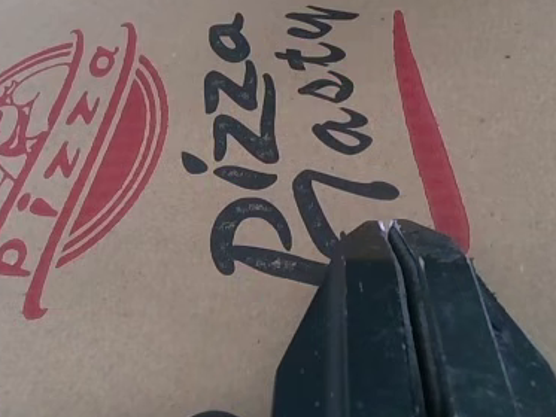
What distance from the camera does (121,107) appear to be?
14.5cm

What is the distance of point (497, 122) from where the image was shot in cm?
11.0

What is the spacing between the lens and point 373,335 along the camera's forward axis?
0.066 metres

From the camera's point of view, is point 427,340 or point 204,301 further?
point 204,301

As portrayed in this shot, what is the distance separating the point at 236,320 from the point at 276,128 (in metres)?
0.042

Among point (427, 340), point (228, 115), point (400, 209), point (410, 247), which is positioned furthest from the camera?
point (228, 115)

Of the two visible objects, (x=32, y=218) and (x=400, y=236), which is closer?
(x=400, y=236)

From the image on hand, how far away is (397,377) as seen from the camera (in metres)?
0.061

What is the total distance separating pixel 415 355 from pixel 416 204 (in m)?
0.047

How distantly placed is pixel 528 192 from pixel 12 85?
5.26 inches

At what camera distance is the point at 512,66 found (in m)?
0.115

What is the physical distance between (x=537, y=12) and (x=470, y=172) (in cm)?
4.2

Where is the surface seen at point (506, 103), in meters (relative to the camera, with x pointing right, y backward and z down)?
(0.045, -0.111, -0.021)

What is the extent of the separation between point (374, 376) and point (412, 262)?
2.6cm

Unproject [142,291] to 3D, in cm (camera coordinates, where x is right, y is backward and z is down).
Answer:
(-2.6, -11.8, 1.6)

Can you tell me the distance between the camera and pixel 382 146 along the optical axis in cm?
11.6

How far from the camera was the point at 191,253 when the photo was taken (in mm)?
119

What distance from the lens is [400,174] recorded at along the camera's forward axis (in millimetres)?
112

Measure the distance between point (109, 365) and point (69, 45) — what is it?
0.093 metres

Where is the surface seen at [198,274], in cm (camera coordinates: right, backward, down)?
(-1.5, -11.6, 1.3)

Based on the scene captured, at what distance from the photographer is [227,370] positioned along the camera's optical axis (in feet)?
0.343

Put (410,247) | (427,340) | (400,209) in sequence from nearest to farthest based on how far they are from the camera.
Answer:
(427,340) < (410,247) < (400,209)
